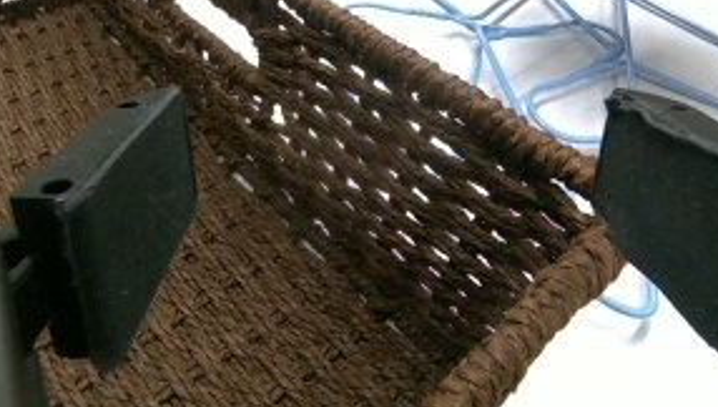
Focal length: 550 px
- Camera distance of the spot at (417, 38)?
- around 36.8 cm
- is the camera less than 20 cm away from the spot at (583, 197)
- yes
- From the camera, how far is the spot at (337, 111)?
- around 19.2 cm
- the spot at (699, 61) vs the spot at (689, 403), which is further away
- the spot at (699, 61)
